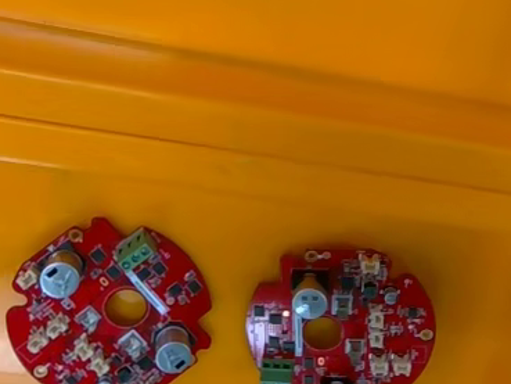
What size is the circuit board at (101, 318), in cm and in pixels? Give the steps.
True size ≈ 9.1 cm
Opposite edges: (35, 377), (179, 249)
Size in pixels = √((179 − 35)² + (377 − 249)²) = 193 px
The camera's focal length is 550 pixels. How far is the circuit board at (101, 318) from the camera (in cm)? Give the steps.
Distance from the camera = focal length × true size ÷ size in pixels = 550 × 9.1 ÷ 193 = 25.9 cm
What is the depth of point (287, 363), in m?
0.270
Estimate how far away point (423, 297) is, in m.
0.256
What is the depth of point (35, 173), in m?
0.239
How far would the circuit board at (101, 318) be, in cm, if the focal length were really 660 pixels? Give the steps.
Distance from the camera = focal length × true size ÷ size in pixels = 660 × 9.1 ÷ 193 = 31.1 cm
